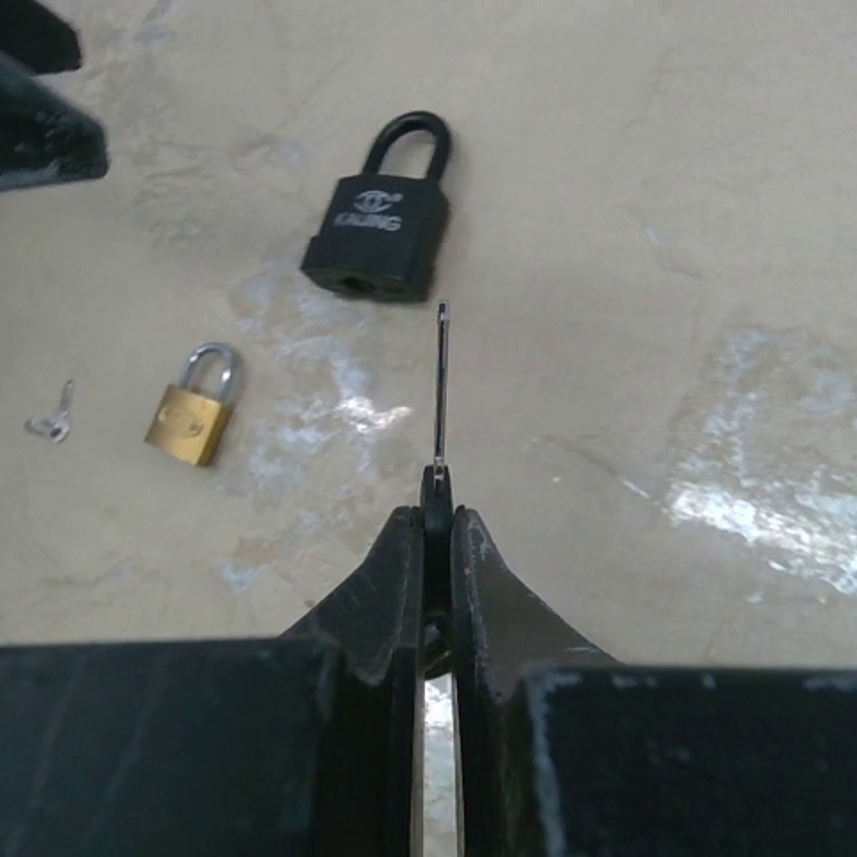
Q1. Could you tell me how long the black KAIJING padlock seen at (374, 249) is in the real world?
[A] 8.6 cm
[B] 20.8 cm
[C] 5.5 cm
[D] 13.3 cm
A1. A

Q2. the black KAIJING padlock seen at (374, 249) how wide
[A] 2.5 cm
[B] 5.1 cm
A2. B

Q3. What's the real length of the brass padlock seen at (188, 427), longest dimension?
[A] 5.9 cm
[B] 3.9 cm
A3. A

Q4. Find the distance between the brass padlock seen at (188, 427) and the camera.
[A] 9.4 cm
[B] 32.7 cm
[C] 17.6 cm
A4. B

